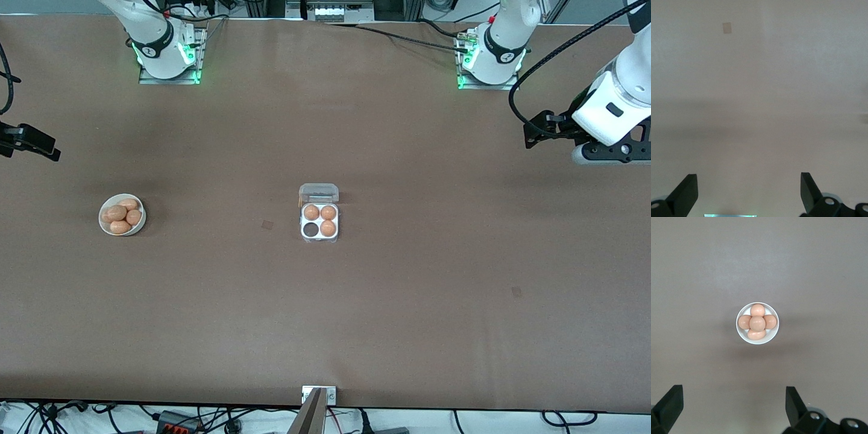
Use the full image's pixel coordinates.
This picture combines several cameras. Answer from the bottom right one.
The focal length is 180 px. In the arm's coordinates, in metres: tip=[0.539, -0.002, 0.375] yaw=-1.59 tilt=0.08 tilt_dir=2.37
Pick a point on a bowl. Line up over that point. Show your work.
Bowl: pixel (741, 333)
Going straight down, the gripper lands at: (748, 327)
Error right in the picture ~ -0.021 m
Error up in the picture ~ -0.020 m
Picture right, in the arm's axes = (cos(yaw), sin(yaw)) = (cos(-1.59), sin(-1.59)) = (-0.019, -1.000)
Picture up, in the arm's axes = (-sin(yaw), cos(yaw)) = (1.000, -0.019)
Move = error right * picture right + error up * picture up = -0.021 * (-0.019, -1.000) + (-0.020) * (1.000, -0.019) = (-0.020, 0.021) m
Target = tip + move = (0.539, -0.002) + (-0.020, 0.021) = (0.519, 0.019) m
Length of the move = sqrt((-0.020)**2 + 0.021**2) = 0.029 m
Lined up before moving (within 0.02 m)? 0.029 >= 0.02, so no
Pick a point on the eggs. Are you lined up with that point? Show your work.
Eggs: pixel (757, 323)
Going straight down, the gripper lands at: (748, 327)
Error right in the picture ~ 0.025 m
Error up in the picture ~ 0.013 m
Picture right, in the arm's axes = (cos(yaw), sin(yaw)) = (cos(-1.59), sin(-1.59)) = (-0.019, -1.000)
Picture up, in the arm's axes = (-sin(yaw), cos(yaw)) = (1.000, -0.019)
Move = error right * picture right + error up * picture up = 0.025 * (-0.019, -1.000) + 0.013 * (1.000, -0.019) = (0.013, -0.025) m
Target = tip + move = (0.539, -0.002) + (0.013, -0.025) = (0.552, -0.027) m
Length of the move = sqrt(0.013**2 + (-0.025)**2) = 0.028 m
Lined up (within 0.02 m)? 0.028 >= 0.02, so no
